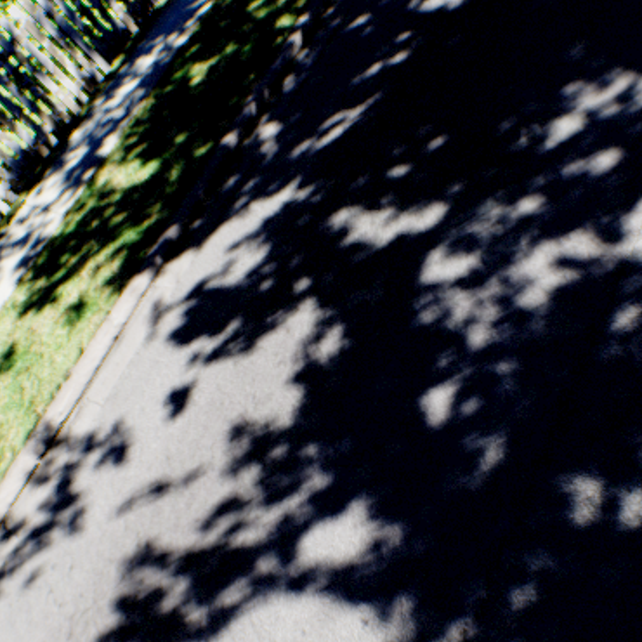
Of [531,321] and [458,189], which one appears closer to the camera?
[531,321]

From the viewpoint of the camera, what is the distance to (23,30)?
832 centimetres

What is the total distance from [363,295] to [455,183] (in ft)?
3.96

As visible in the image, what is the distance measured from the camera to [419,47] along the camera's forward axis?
19.0 feet

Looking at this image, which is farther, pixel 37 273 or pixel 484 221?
pixel 37 273

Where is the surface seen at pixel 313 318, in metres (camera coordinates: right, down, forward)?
(-0.04, 0.00, 4.69)

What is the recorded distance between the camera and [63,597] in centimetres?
458

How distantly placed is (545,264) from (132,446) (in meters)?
3.76

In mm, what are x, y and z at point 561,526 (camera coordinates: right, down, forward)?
(1363, 1165, 2876)

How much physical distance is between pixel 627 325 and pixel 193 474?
11.2 ft

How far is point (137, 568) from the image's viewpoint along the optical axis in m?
4.33

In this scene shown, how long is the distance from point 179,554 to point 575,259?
3592mm

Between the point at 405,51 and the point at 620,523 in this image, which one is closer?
the point at 620,523

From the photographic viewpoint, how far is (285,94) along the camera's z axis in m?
6.62

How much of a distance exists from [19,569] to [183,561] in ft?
5.99

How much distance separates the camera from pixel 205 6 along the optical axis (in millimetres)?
8496

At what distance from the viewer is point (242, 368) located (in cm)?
483

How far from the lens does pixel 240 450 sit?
4388mm

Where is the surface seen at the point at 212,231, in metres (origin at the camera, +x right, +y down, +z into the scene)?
(-1.05, -0.87, 6.04)

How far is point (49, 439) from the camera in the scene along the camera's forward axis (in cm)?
563

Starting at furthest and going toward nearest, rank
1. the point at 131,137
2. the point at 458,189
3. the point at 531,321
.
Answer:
the point at 131,137 → the point at 458,189 → the point at 531,321

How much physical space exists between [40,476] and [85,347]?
1.29 m

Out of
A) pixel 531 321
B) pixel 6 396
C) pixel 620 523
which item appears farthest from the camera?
pixel 6 396
